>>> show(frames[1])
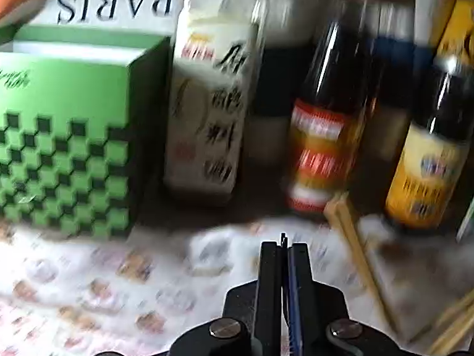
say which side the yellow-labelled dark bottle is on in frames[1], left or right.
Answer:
Right.
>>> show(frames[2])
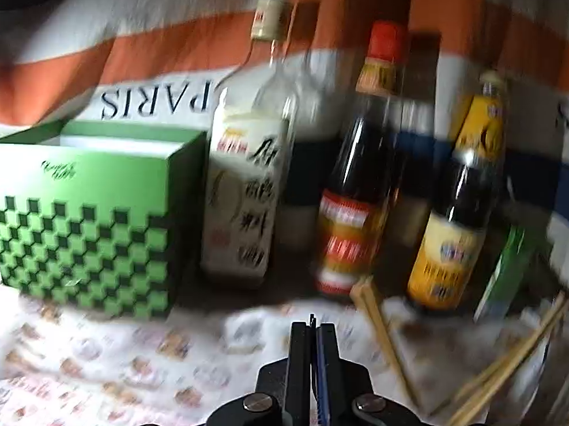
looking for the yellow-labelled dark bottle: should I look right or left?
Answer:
Right.
